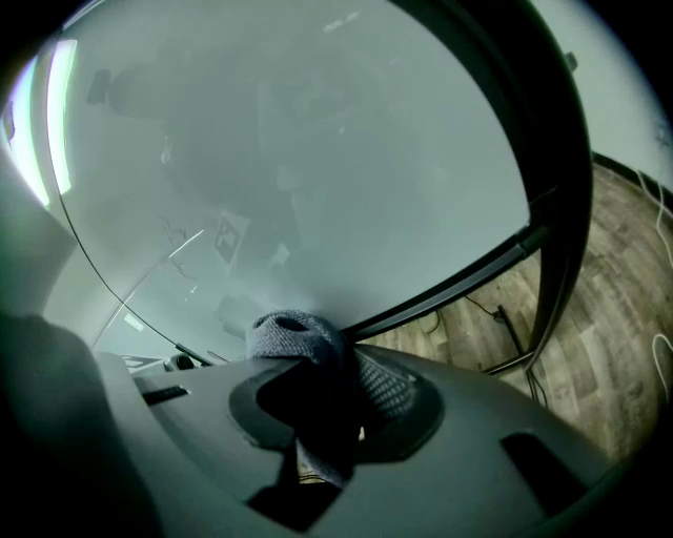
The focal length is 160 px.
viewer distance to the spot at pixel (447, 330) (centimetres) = 58.2
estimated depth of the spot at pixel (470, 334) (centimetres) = 49.1
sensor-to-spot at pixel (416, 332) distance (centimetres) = 69.6
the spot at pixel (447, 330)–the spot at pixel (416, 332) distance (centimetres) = 15.2
